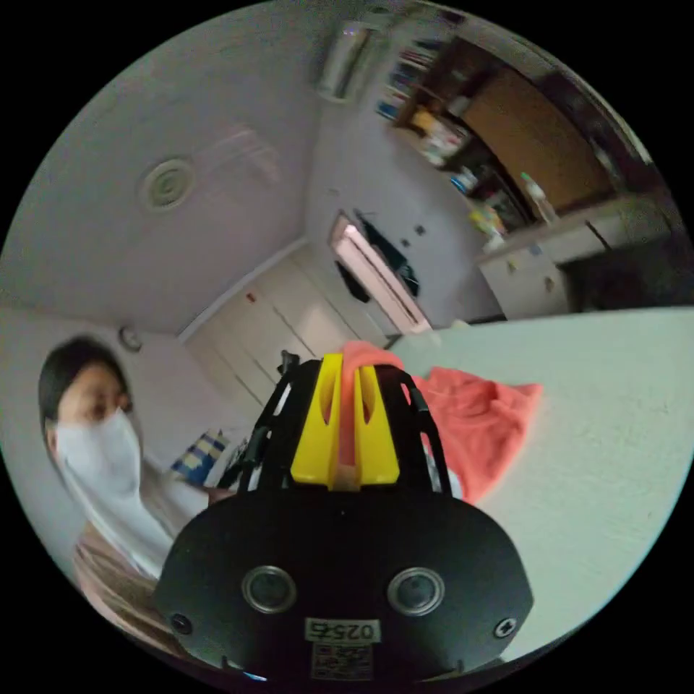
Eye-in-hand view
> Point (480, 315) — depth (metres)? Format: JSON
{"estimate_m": 1.93}
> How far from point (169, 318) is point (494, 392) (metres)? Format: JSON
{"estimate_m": 3.96}
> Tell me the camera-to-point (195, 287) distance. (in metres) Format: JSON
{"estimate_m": 2.56}
